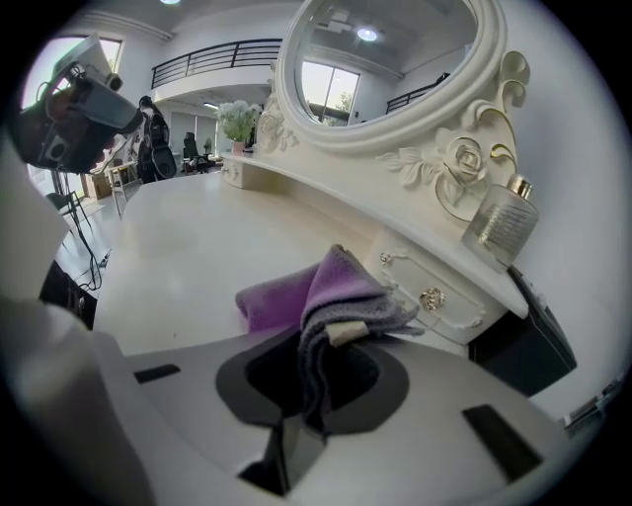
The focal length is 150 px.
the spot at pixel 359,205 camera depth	16.0cm.
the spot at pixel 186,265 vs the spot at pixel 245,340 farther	The spot at pixel 186,265.
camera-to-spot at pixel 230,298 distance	13.3cm.
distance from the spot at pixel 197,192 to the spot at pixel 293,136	29.5cm.
